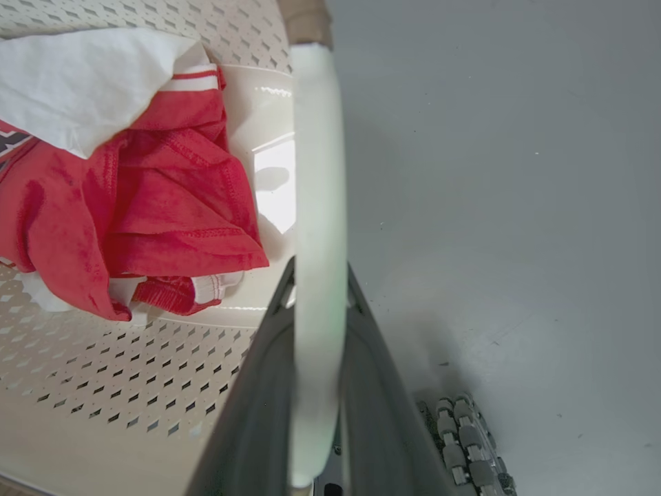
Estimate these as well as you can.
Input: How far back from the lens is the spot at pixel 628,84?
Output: 0.363 metres.
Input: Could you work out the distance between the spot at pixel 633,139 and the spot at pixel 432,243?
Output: 0.239 metres.
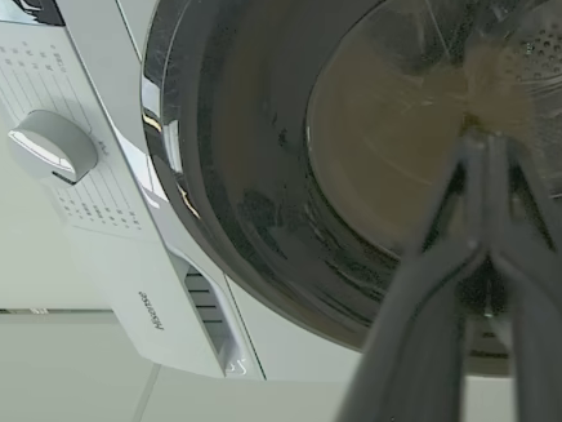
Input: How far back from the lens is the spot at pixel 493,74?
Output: 0.420 metres.
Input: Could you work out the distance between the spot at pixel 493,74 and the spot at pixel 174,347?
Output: 0.429 metres.
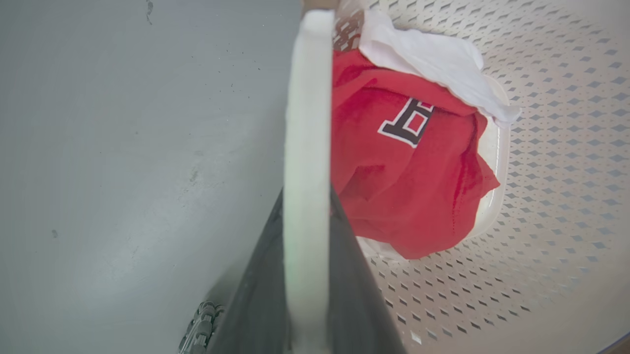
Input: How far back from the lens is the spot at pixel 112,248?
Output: 0.382 metres.
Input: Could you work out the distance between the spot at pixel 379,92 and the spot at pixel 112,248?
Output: 0.466 metres.
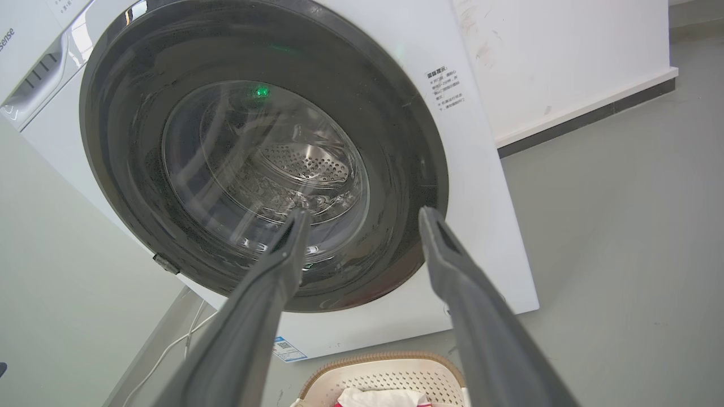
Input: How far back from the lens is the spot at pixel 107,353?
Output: 0.995 metres.
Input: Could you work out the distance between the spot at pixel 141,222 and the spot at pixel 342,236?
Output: 0.317 metres.
